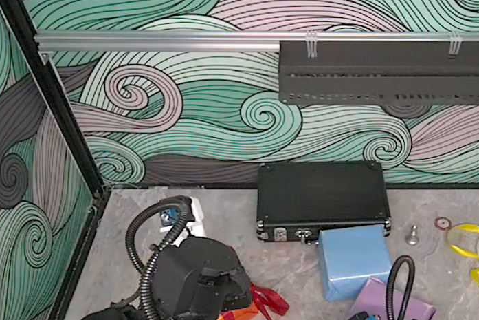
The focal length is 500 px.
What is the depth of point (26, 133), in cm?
98.4
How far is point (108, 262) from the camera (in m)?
1.092
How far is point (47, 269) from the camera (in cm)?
105.8
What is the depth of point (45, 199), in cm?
105.6
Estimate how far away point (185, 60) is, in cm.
102.9
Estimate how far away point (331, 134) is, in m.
1.166
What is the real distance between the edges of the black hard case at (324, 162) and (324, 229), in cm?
20.2
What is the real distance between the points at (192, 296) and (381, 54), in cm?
70.0
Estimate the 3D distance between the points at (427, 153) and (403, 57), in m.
0.301
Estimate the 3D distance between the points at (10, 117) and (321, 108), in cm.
61.0
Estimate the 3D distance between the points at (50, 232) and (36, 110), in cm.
25.6
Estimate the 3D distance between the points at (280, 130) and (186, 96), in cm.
22.2
